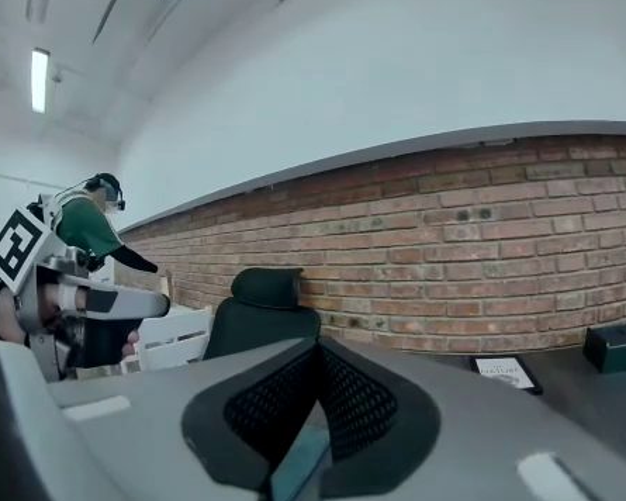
the spot at (180, 170) depth: 125.3 centimeters
depth reading for the spot at (335, 45): 66.2 centimeters
range to the spot at (290, 170): 78.1 centimeters
the spot at (293, 261) distance from lens: 90.7 centimeters
lens-to-spot at (166, 239) distance: 160.1 centimeters
